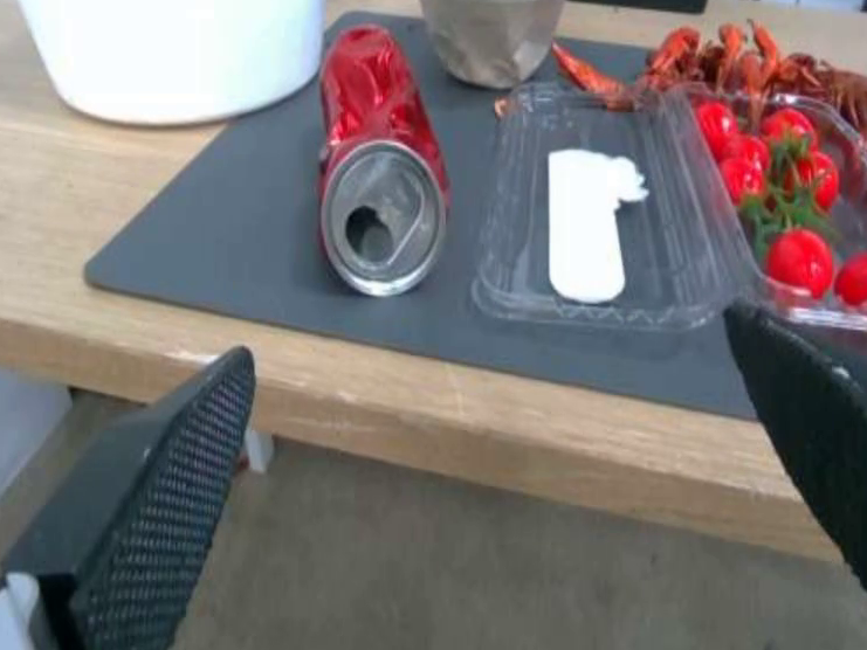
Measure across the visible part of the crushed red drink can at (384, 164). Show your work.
True size ≈ 13.1 cm
Edges: (384, 29), (384, 296)
Apparent size = 296 - 29 = 267 px
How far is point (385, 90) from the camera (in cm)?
30.6
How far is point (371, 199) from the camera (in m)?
0.24
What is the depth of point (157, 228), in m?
0.29
